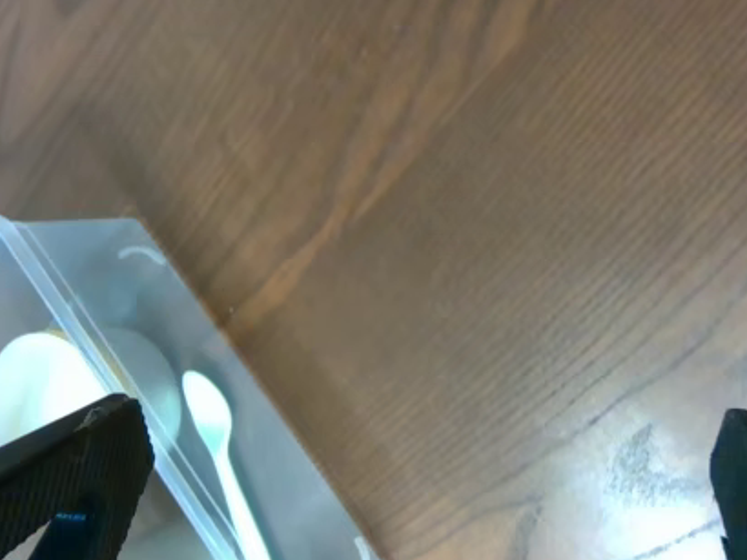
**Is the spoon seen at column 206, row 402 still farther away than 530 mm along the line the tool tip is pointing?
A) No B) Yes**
A) No

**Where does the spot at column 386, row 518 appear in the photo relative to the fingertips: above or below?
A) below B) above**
A) below

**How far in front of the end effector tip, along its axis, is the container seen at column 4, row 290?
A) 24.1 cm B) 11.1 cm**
A) 24.1 cm

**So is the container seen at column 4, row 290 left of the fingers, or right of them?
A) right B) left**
B) left

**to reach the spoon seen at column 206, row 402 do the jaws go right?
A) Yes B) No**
B) No

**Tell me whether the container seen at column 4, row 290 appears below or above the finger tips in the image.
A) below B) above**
B) above

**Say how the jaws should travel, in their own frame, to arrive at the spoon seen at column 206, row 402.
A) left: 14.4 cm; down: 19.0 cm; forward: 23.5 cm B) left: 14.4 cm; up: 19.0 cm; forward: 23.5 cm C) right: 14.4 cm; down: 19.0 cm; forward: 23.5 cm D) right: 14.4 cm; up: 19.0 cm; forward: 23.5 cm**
A) left: 14.4 cm; down: 19.0 cm; forward: 23.5 cm

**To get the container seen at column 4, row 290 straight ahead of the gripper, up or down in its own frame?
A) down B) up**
A) down

